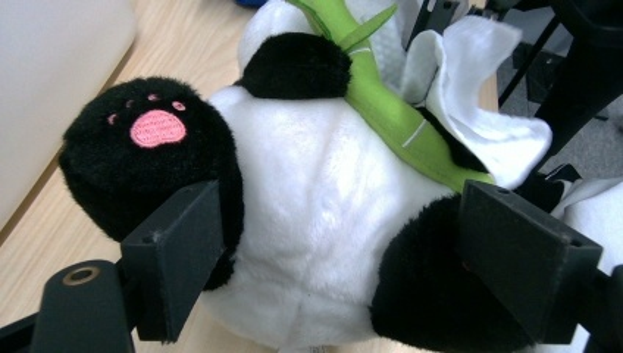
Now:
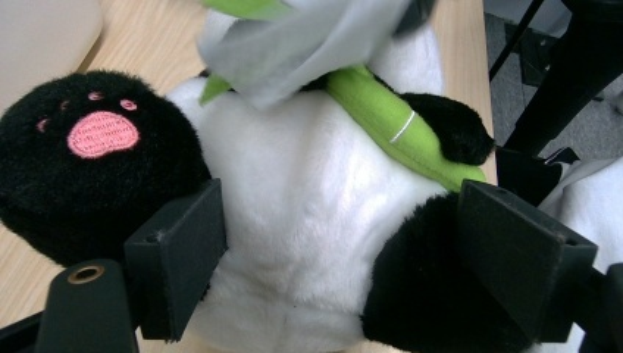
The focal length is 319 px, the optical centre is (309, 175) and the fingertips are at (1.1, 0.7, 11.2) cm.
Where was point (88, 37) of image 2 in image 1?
[123, 44]
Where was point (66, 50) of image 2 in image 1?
[105, 55]
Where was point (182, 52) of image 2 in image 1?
[208, 61]
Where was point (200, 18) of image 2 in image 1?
[226, 30]
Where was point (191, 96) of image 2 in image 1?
[229, 102]
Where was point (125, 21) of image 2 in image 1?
[155, 30]
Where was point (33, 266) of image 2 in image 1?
[81, 238]
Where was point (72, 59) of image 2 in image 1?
[108, 65]
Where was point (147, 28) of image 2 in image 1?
[175, 38]
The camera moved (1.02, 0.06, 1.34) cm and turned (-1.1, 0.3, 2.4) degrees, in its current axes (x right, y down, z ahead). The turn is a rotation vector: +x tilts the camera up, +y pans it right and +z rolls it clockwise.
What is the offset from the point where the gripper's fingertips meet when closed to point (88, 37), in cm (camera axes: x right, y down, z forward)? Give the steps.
Same point in image 1: (123, 44)
Lens distortion: small
Without the rotation = (123, 44) rotated by (1.1, -0.3, -2.4) degrees = (114, 44)
Parallax in x = 114 - 88 = 26 px
Pixels from centre = 114 - 309 = -195 px
Depth = (focal length * move right - pixels from centre * move ahead) / parallax = (319 * 1.02 - (-195) * 1.34) / 26 = (325.38 - (-261.3)) / 26 = 586.68 / 26 = 22.6 cm
Right of the camera ~ -15.9 cm
Down from the camera ~ -9.9 cm
Offset = (right, down, depth) - fingertips = (-15.9, -9.9, 22.6) - (1.1, 0.7, 11.2) = (-17.0, -10.6, 11.4) cm
Between the fingers? no
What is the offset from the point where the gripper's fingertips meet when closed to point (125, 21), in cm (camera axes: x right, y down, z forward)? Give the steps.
Same point in image 1: (155, 30)
Lens distortion: small
Without the rotation = (155, 30) rotated by (1.1, -0.3, -2.4) degrees = (145, 29)
Parallax in x = 145 - 125 = 20 px
Pixels from centre = 145 - 309 = -164 px
Depth = (focal length * move right - pixels from centre * move ahead) / parallax = (319 * 1.02 - (-164) * 1.34) / 20 = (325.38 - (-219.76)) / 20 = 545.14 / 20 = 27.3 cm
Right of the camera ~ -16.0 cm
Down from the camera ~ -13.3 cm
Offset = (right, down, depth) - fingertips = (-16.0, -13.3, 27.3) - (1.1, 0.7, 11.2) = (-17.1, -14.0, 16.1) cm
Between the fingers? no
